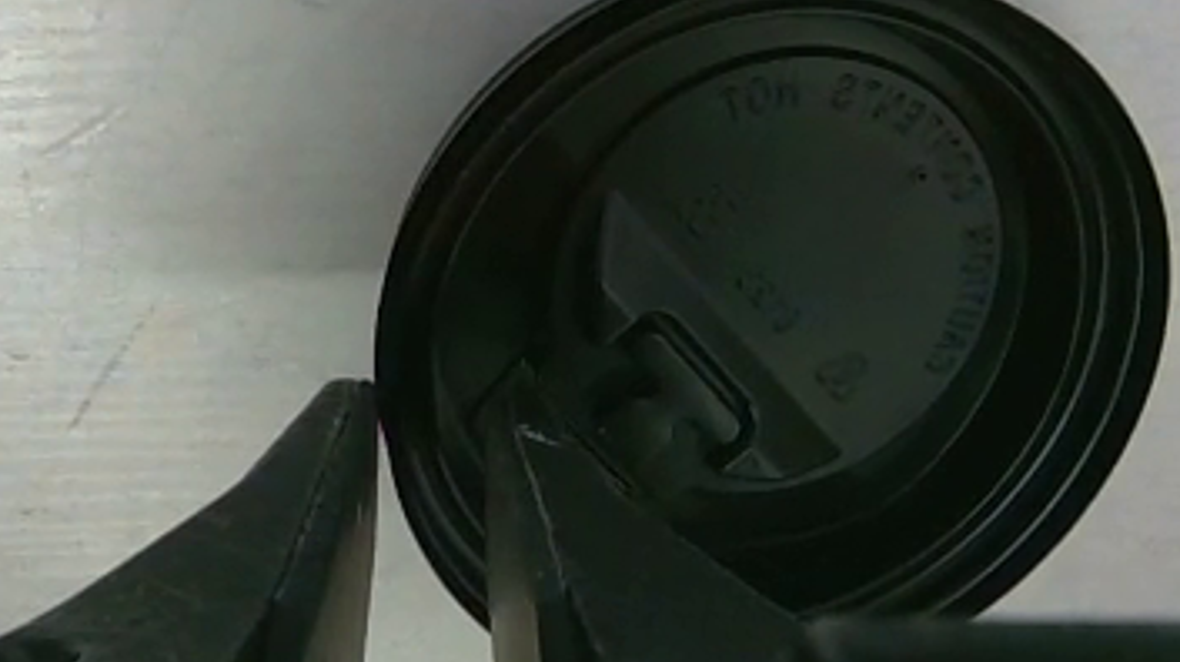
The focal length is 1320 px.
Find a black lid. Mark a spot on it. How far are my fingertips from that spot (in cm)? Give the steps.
Where the fingertips would meet: at (425, 412), depth ≈ 14.9 cm
Black lid: at (803, 218), depth ≈ 16.3 cm
Ahead = object depth - fingertip depth = 16.3 - 14.9 = 1.4 cm
Right of the fingertips ≈ 4.7 cm
Down from the fingertips ≈ -2.2 cm
Straight-line distance = sqrt(ahead^2 + right^2 + down^2) = sqrt(1.4^2 + 4.7^2 + (-2.2)^2) = 5.4 cm
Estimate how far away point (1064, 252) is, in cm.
16.2
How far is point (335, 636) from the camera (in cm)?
10.2
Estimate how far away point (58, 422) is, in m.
0.173
